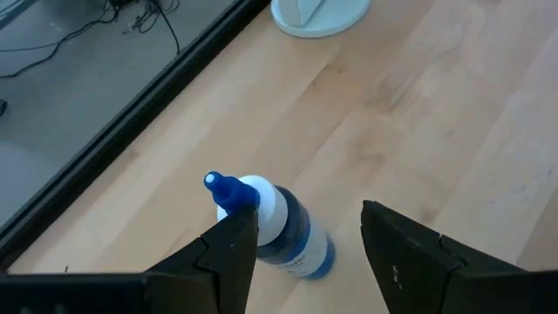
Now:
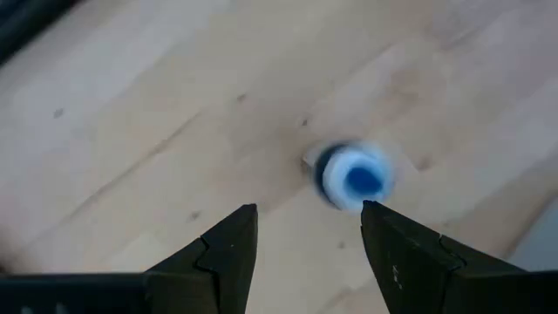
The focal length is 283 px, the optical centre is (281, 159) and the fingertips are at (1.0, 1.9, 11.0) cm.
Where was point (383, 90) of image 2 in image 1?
[346, 161]
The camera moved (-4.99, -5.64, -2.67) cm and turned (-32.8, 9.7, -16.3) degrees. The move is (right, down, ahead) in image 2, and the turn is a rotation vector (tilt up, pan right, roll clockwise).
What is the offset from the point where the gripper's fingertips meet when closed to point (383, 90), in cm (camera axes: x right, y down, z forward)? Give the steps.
Match in image 1: (346, 161)
Lens distortion: small
With the camera's turn undone = (346, 161) rotated by (32.8, -9.7, 16.3) degrees = (325, 0)
Shift in y = 0 − 90 = -90 px
Pixels from centre = 0 − 159 = -159 px
Depth = (focal length × move down − pixels from centre × move ahead) / shift = (283 × (-5.64) − (-159) × (-2.67)) / (-90) = (-1596.12 − 424.53) / (-90) = -2020.65 / (-90) = 22.5 cm
Right of the camera = (x − centre x) × depth / focal length = (383 − 281) × 22.5 / 283 = 8.1 cm
Down from the camera = (y − centre y) × depth / focal length = (90 − 159) × 22.5 / 283 = -5.5 cm
From the fingertips = (right, down, depth) − fingertips = (8.1, -5.5, 22.5) − (1.0, 1.9, 11.0) = (7.1, -7.4, 11.5) cm
Between the fingers? no
